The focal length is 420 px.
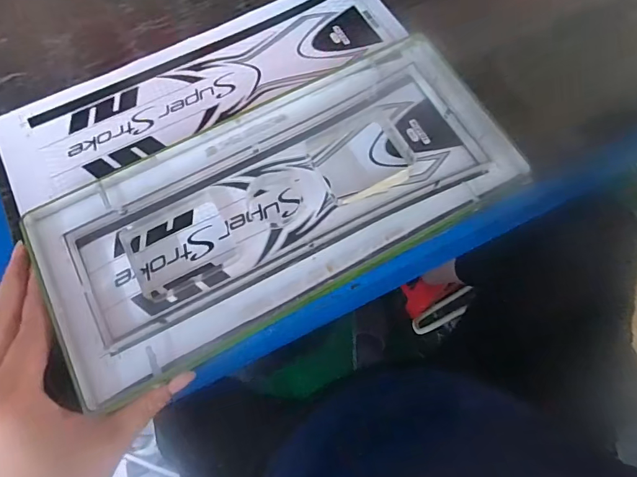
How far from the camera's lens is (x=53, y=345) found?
23.7 centimetres

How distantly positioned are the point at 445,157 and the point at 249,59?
6.74 inches

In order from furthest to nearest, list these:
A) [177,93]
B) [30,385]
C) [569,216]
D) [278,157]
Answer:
1. [569,216]
2. [177,93]
3. [278,157]
4. [30,385]

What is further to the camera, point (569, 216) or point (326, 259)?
point (569, 216)

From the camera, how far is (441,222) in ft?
0.909

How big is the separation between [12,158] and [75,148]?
4.4 cm

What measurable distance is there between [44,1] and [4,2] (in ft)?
0.116

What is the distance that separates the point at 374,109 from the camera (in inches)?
12.15

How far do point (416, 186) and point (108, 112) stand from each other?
234mm

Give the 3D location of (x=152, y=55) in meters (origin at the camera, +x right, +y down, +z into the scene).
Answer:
(-0.131, -0.145, 0.330)

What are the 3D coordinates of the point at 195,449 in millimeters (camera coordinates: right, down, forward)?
(-214, 367, 723)

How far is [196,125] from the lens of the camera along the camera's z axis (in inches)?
12.17

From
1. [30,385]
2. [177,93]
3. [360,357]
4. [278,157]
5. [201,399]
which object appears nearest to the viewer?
[30,385]

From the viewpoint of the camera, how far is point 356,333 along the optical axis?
1.295m

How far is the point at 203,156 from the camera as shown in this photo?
11.37 inches

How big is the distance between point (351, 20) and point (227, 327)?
0.864 ft

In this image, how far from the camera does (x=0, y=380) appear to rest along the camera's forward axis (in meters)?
0.220

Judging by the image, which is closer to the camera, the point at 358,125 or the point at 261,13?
the point at 358,125

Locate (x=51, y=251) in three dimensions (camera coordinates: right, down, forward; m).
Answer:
(-0.169, 0.008, 0.262)

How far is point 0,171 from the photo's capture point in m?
0.297

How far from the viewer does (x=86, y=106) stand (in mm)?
315

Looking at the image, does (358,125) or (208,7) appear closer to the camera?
(358,125)

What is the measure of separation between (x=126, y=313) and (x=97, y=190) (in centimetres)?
8.6
